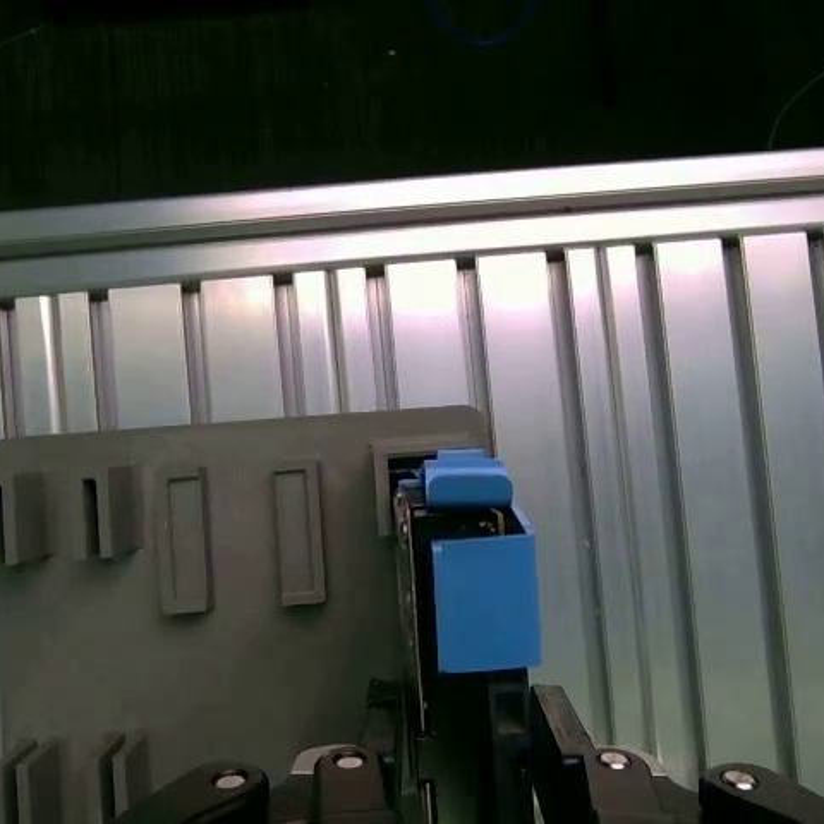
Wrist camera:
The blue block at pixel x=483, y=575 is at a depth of 13cm.
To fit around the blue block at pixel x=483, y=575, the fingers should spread 2cm.
